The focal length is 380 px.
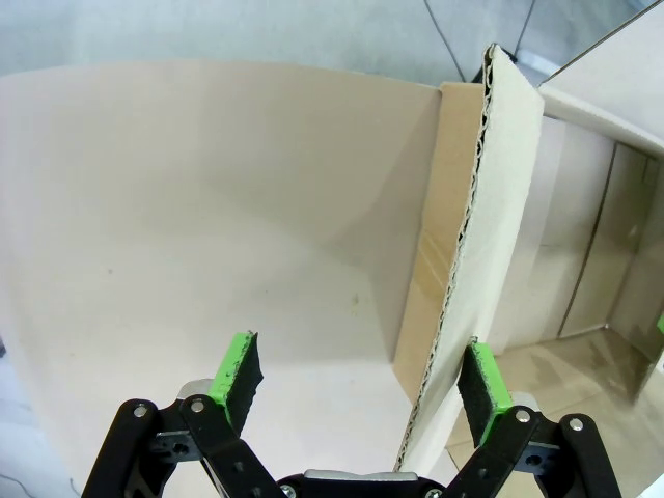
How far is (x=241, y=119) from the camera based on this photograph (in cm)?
22.6

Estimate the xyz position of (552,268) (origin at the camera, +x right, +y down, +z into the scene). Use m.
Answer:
(0.230, 0.014, 0.347)

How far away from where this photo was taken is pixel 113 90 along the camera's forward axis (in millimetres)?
195

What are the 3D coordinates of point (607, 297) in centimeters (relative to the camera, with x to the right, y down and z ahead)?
(36.1, 5.6, 39.9)

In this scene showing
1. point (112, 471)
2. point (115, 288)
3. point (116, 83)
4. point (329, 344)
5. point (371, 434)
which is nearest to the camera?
point (112, 471)

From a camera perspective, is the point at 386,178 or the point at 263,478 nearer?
the point at 263,478

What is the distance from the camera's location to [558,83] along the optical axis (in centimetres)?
14.5

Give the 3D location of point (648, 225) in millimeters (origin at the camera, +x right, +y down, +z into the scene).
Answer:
(407, -38, 360)

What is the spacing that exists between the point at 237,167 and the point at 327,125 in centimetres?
6.6

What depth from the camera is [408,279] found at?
1.012ft

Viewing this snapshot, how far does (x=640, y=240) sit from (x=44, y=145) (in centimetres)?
62.7

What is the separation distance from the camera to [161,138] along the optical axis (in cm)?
21.7

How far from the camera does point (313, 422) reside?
0.355 metres

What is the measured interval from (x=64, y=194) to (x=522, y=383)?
42.8cm

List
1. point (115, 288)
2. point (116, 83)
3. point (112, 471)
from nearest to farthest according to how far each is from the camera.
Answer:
point (112, 471) → point (116, 83) → point (115, 288)

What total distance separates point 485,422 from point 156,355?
0.859ft

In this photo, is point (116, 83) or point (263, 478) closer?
point (263, 478)

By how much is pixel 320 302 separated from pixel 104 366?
0.644 ft

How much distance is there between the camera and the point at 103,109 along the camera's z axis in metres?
0.198

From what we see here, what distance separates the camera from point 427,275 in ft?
0.931

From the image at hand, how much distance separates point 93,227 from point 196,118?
0.347 ft

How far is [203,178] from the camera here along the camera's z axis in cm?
23.5
